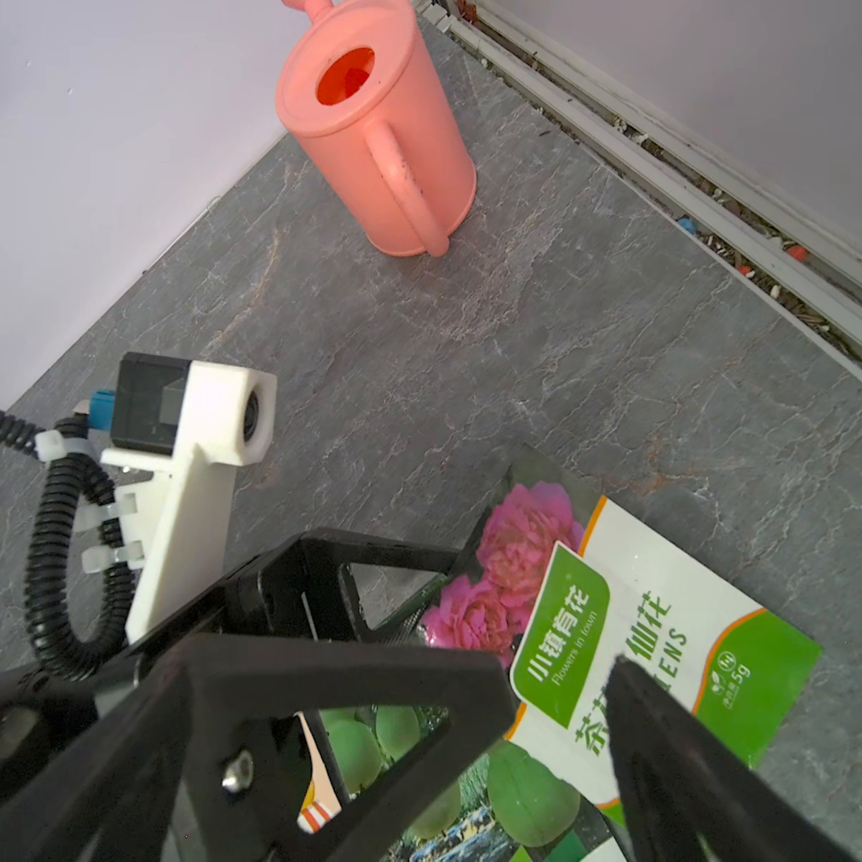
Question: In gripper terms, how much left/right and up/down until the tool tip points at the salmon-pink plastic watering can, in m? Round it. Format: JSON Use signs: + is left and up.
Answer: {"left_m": 0.02, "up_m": 0.11}

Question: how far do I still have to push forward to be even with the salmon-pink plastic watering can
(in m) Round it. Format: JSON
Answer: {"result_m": 0.24}

